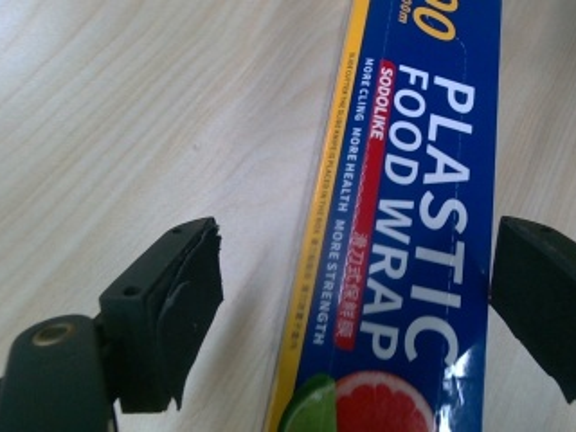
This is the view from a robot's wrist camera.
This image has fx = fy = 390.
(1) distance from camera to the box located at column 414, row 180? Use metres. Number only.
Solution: 0.091
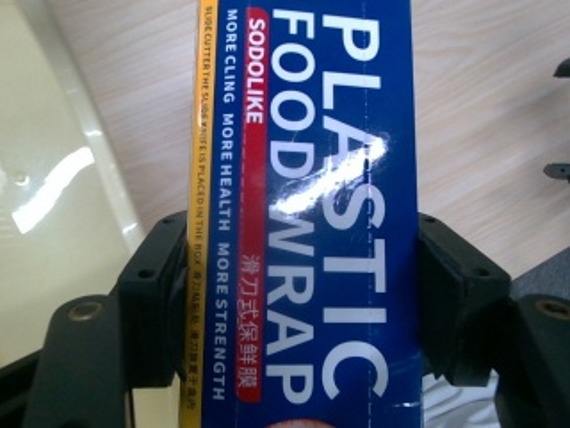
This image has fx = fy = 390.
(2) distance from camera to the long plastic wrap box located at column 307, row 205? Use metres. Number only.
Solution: 0.091
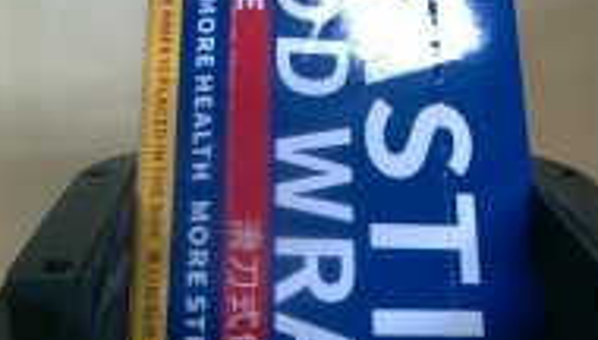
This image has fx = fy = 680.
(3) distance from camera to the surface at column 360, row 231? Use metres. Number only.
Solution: 0.089
